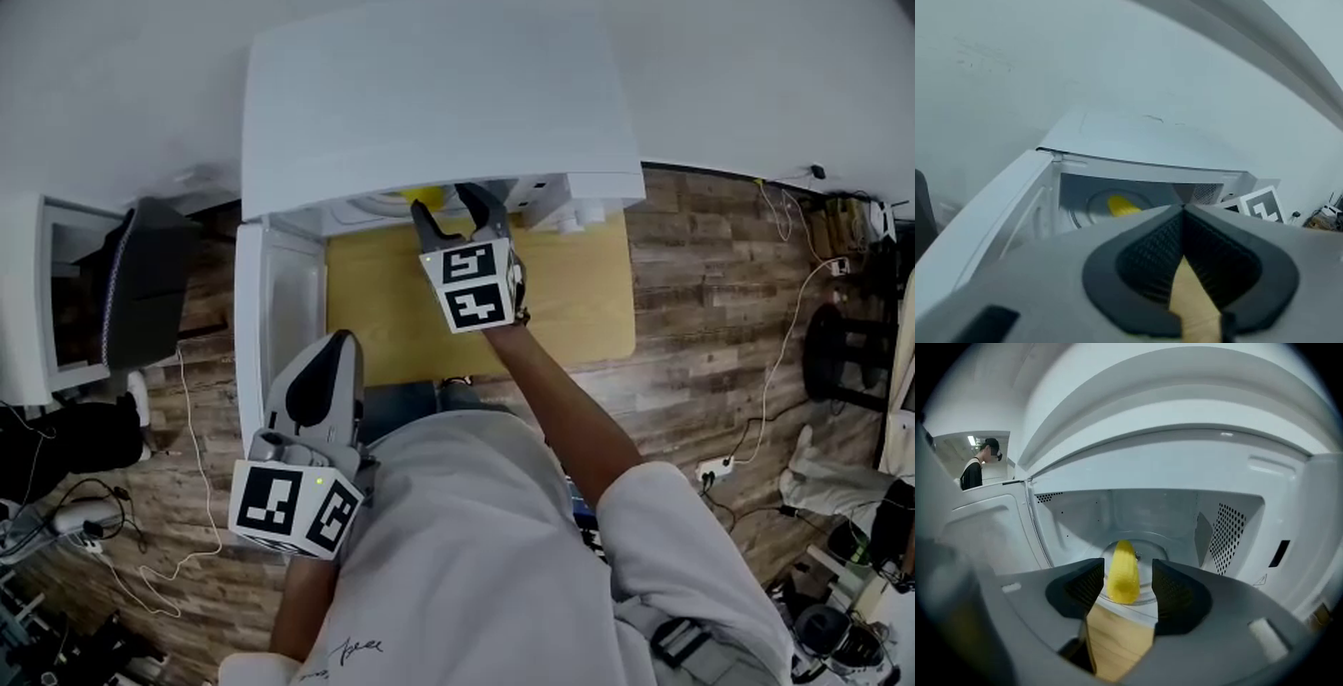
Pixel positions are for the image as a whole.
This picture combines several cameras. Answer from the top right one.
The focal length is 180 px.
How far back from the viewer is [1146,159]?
26.6 centimetres

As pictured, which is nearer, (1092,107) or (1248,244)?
(1248,244)

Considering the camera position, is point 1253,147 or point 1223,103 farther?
point 1253,147

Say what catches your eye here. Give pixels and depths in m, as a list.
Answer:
- oven [1154, 188]: 0.563 m

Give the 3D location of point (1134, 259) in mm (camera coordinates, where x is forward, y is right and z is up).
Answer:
(82, 1, -40)

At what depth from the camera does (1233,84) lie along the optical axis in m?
0.587

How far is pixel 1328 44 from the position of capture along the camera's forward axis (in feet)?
1.158

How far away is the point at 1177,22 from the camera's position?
1.484 ft

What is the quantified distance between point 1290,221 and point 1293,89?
1.344m

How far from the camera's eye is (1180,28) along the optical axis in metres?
0.464

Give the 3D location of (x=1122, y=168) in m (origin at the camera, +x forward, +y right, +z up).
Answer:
(0.256, -0.010, 0.004)

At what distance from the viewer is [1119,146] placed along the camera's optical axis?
28.4 centimetres

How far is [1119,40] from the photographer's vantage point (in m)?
0.474

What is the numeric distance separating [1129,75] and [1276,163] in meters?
1.032

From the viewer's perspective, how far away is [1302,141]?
83.3 cm

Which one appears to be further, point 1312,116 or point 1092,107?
point 1312,116

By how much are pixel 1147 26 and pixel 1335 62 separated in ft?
3.551

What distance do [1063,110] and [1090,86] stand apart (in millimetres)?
120
